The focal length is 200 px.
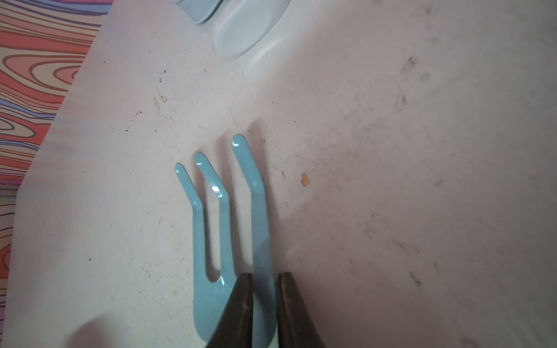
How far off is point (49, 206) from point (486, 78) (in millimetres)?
579

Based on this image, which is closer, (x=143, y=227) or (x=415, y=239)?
(x=415, y=239)

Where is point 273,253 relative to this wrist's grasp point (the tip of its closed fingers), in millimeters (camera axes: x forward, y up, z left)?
(9, 11, -1)

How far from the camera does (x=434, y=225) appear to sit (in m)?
0.07

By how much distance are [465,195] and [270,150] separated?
0.276ft

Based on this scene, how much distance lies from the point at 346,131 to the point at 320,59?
0.04 metres

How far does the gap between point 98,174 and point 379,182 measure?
318mm

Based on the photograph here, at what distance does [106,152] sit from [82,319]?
0.18 meters

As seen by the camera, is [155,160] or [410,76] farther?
[155,160]

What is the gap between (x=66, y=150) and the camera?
0.35m

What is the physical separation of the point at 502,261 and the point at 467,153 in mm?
34

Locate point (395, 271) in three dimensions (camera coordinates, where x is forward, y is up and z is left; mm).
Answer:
(76, -35, -49)

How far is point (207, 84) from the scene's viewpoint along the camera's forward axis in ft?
0.50

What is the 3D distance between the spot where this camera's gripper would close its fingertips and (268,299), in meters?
0.007

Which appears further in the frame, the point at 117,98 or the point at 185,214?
the point at 117,98

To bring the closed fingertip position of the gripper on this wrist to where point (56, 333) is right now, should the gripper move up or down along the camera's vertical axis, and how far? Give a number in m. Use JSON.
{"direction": "down", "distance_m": 0.150}

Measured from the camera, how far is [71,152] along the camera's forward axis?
1.079 feet

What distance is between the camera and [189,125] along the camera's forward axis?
158 millimetres

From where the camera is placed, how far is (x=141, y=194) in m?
0.19

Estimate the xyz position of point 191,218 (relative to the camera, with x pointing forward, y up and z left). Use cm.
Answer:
(14.2, -3.0, 5.8)

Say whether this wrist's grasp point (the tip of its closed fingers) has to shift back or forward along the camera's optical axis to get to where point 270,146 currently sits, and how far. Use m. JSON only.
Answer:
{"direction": "forward", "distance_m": 0.018}

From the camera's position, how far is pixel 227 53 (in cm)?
13.0

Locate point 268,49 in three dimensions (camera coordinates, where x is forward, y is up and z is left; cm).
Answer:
(12.4, 7.4, 0.1)

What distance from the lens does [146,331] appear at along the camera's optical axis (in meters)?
0.15

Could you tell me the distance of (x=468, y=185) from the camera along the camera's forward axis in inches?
2.68

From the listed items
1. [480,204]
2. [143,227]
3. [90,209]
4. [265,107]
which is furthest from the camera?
[90,209]

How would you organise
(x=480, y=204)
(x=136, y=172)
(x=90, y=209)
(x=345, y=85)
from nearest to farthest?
1. (x=480, y=204)
2. (x=345, y=85)
3. (x=136, y=172)
4. (x=90, y=209)
